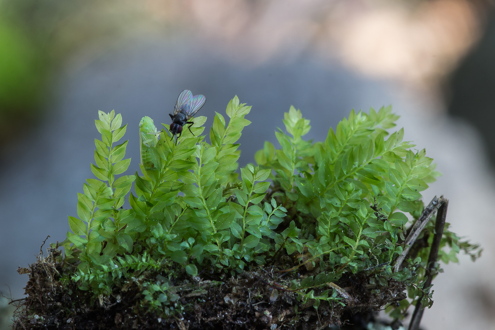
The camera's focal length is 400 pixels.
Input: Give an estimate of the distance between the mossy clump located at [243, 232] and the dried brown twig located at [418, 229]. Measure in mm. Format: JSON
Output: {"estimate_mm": 19}
